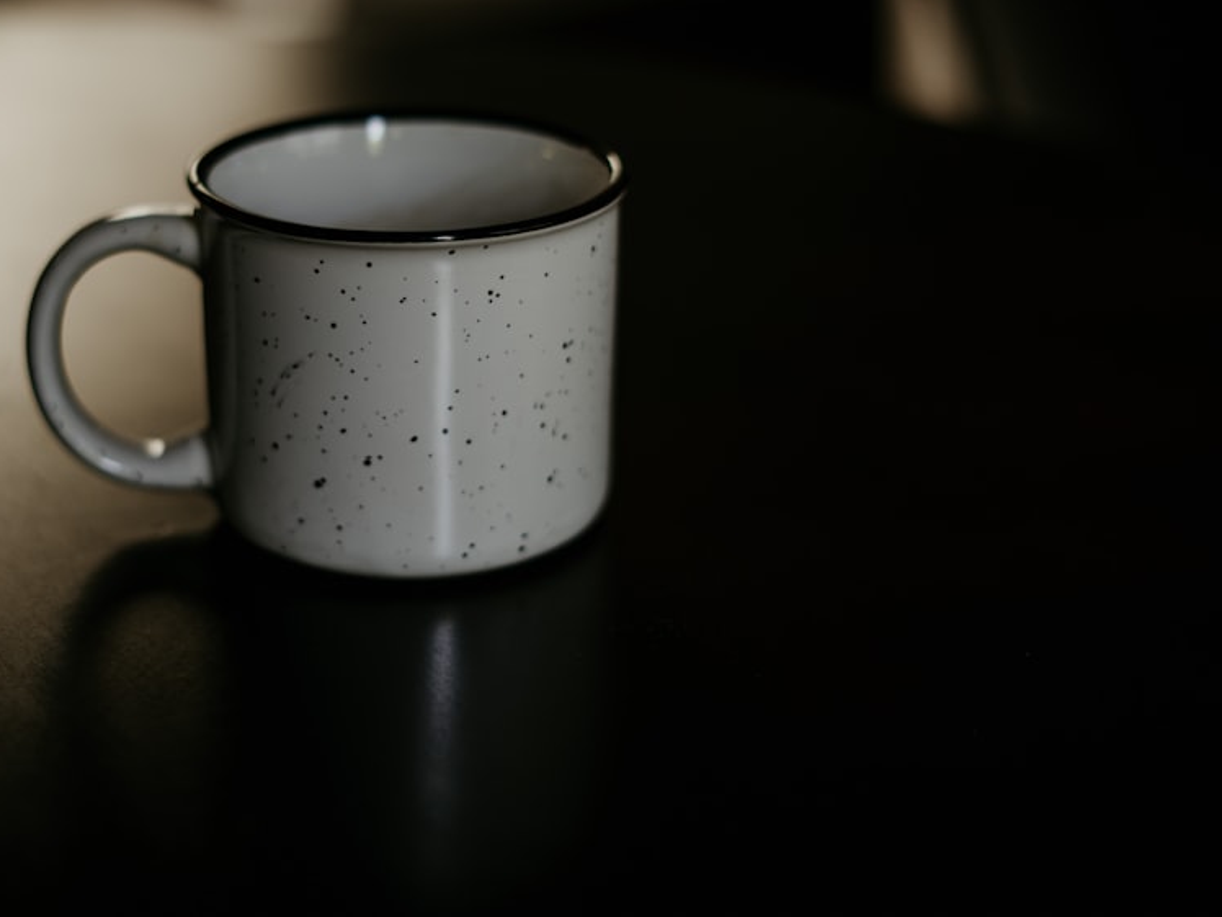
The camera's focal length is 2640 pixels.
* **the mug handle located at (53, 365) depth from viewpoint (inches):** 22
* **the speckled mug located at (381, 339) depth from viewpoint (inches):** 21
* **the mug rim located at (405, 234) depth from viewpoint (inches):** 20
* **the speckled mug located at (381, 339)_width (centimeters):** 12
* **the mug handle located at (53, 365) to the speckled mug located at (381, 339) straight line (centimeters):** 8
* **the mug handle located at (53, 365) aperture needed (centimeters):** 4
